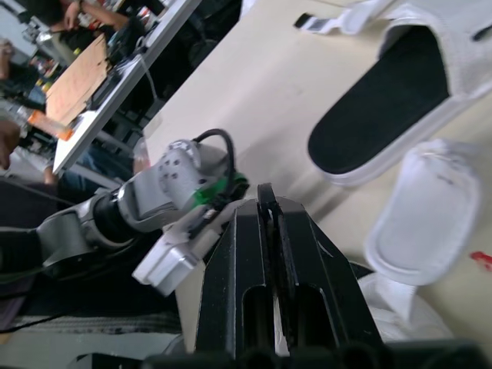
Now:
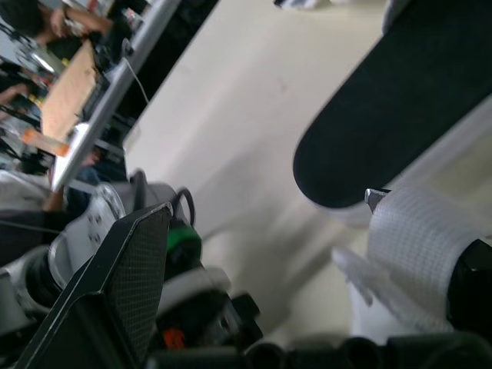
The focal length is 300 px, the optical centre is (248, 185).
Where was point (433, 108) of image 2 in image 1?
[405, 111]
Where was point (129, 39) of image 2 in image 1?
[145, 37]
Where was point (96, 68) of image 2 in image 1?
[108, 60]
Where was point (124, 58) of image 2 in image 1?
[139, 55]
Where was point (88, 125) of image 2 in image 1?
[96, 113]
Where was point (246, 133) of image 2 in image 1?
[267, 124]
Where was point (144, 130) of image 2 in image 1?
[165, 118]
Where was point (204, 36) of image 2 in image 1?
[227, 44]
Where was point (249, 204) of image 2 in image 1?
[268, 176]
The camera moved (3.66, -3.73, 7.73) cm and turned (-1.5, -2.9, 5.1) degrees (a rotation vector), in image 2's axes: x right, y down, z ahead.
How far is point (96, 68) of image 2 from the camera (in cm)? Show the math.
Same point in image 1: (108, 60)
Lens distortion: small
Without the rotation = (108, 60) rotated by (1.5, 2.9, -5.1) degrees = (114, 66)
Disparity in x = 114 - 96 = 18 px
Pixels from centre = 114 - 248 = -134 px
Depth = (focal length · move right - pixels from centre · move ahead) / disparity = (300 · 3.66 - (-134) · 7.73) / 18 = (1098 - (-1035.82)) / 18 = 2133.82 / 18 = 118.5 cm
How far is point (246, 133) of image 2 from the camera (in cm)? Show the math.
Same point in image 1: (267, 124)
Lens distortion: small
Without the rotation = (267, 124) rotated by (1.5, 2.9, -5.1) degrees = (277, 113)
Disparity in x = 277 - 246 = 31 px
Pixels from centre = 277 - 248 = 29 px
Depth = (focal length · move right - pixels from centre · move ahead) / disparity = (300 · 3.66 - 29 · 7.73) / 31 = (1098 - 224.17) / 31 = 873.83 / 31 = 28.2 cm
